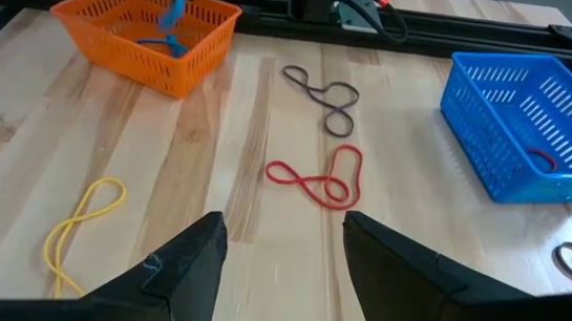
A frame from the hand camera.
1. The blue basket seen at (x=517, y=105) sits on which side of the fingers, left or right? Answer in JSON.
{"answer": "right"}
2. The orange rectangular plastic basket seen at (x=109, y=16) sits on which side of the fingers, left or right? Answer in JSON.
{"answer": "left"}
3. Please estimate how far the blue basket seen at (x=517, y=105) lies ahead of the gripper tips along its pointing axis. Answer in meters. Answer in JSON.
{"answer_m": 0.271}
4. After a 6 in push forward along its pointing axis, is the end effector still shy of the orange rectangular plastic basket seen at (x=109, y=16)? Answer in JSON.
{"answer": true}
